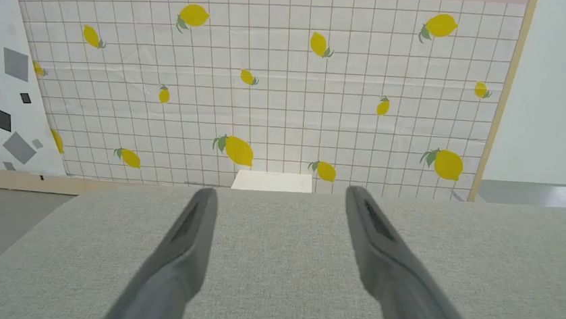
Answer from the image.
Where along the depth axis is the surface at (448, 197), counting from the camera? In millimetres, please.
976
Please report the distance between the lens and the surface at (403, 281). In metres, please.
0.091
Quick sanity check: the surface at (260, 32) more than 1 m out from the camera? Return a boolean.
False
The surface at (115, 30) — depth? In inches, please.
33.4
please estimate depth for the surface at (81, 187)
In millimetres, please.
1054
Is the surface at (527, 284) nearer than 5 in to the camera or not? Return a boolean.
False
